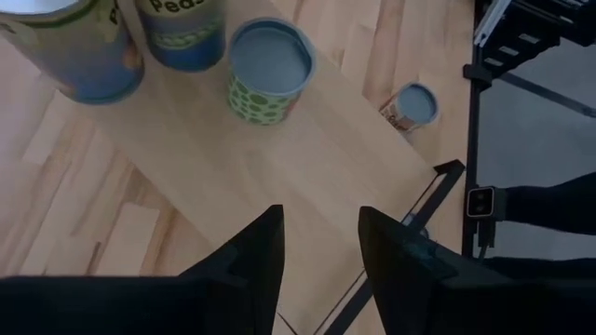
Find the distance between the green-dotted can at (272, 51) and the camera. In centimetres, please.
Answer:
About 22.4 centimetres.
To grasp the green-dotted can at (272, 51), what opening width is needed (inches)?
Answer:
About 2.3 inches.
